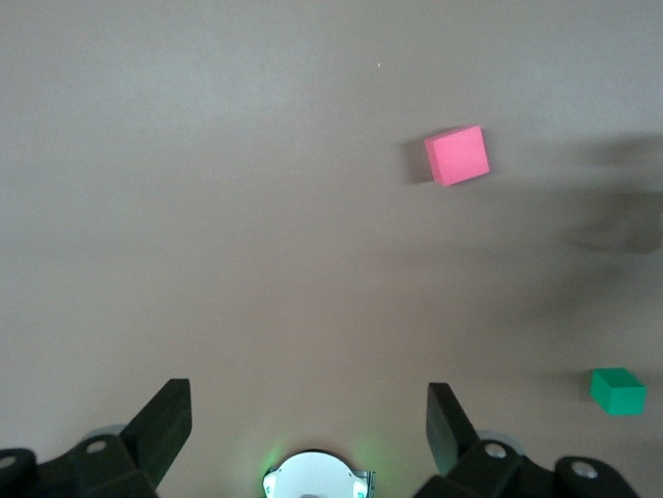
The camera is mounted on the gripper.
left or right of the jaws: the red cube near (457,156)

right

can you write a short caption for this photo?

a robot gripper reaches over a plain grey surface with a couple of small coloured blocks on it.

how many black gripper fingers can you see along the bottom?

there are two black gripper fingers.

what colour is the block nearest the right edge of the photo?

green

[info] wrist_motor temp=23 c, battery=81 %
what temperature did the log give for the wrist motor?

23 c

